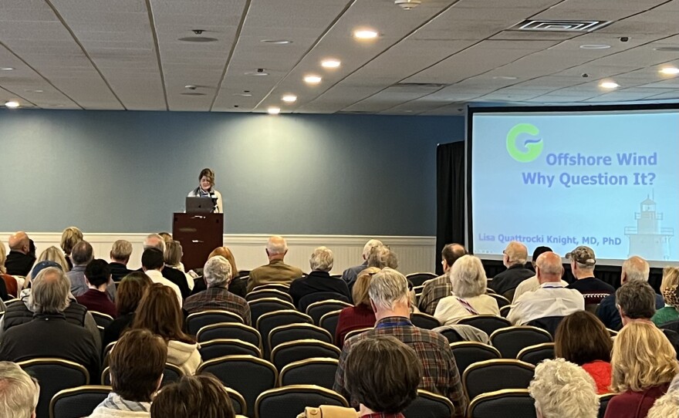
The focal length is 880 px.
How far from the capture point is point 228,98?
14109mm

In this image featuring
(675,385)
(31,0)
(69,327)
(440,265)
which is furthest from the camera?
(440,265)

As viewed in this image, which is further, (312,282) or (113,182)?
(113,182)

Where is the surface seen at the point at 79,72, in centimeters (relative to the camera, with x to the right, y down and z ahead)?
(-324, -171, 1103)

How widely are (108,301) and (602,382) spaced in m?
4.08

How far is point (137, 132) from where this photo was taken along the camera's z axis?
16.5 metres

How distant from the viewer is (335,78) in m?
11.5

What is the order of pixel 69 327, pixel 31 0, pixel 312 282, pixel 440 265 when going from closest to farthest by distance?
pixel 69 327 → pixel 31 0 → pixel 312 282 → pixel 440 265

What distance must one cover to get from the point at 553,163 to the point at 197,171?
22.1 feet

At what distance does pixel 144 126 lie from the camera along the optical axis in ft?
54.2

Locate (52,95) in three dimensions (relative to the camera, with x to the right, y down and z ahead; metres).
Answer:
(-4.48, -1.78, 13.82)

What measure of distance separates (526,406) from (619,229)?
9.48m

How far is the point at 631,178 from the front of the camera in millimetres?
12773

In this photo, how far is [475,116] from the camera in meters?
13.6

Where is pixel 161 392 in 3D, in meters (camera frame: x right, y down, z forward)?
(-0.52, 0.54, 2.59)

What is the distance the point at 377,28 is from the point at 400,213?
943cm

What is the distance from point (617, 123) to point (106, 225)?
30.2 feet

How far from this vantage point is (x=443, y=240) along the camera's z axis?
53.6 feet

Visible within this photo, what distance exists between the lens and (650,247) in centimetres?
1273

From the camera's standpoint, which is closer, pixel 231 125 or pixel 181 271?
pixel 181 271

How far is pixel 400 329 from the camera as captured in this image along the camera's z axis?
440 centimetres

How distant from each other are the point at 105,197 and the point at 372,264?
8699 millimetres

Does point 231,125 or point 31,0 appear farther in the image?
point 231,125
